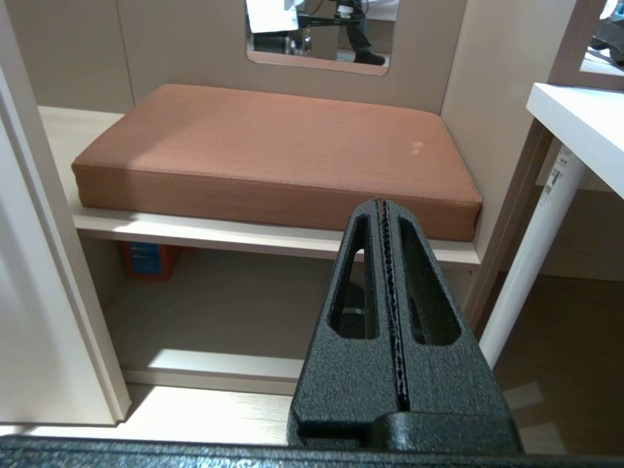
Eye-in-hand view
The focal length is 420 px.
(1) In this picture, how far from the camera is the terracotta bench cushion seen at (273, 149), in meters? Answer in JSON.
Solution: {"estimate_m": 0.768}
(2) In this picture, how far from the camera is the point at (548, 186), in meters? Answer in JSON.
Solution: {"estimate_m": 0.522}
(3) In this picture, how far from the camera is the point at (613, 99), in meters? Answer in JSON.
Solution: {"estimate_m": 0.479}
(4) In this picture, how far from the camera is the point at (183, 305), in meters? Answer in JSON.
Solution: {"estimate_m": 1.028}
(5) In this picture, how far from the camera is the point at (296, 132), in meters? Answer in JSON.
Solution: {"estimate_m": 0.836}
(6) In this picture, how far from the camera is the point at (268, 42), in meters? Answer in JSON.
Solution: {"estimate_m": 0.971}
